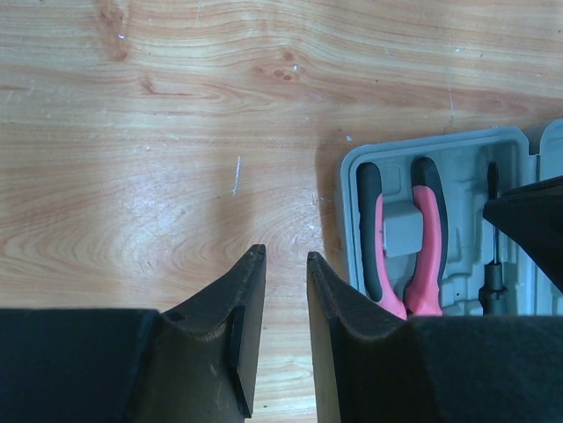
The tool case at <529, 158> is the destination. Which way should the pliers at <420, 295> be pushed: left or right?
right
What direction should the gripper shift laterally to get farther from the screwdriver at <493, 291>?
left
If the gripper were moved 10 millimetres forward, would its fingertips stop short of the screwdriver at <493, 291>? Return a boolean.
true
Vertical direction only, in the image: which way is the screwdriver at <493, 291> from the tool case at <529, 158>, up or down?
down
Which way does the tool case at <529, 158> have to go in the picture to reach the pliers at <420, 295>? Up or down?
down
